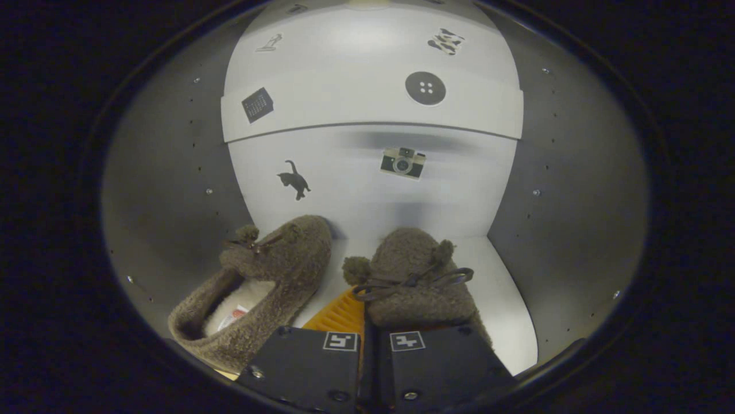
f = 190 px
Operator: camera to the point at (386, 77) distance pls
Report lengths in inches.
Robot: Approx. 5.1 in
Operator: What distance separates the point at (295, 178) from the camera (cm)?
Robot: Approx. 19.5 cm
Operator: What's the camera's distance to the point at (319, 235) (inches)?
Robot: Approx. 7.4 in
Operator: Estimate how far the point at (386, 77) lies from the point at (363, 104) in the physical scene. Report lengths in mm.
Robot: Approx. 40 mm
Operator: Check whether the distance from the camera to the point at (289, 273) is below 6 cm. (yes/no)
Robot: No
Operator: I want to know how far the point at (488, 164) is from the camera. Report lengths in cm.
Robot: Approx. 17.6 cm
